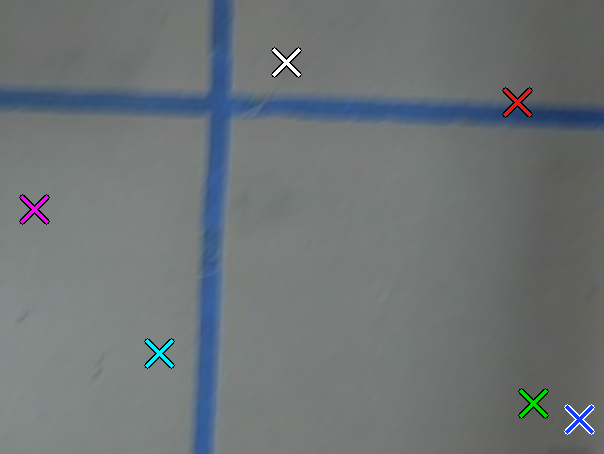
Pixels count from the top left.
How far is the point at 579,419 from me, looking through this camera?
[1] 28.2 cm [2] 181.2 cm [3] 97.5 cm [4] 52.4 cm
[4]
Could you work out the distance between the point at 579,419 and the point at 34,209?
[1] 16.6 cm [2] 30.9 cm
[2]
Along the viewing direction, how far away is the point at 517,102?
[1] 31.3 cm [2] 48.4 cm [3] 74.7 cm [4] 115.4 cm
[2]
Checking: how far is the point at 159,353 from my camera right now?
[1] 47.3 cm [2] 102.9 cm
[1]
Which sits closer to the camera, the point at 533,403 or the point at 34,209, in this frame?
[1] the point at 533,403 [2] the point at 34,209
[2]
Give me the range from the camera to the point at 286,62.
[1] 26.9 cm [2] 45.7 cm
[2]
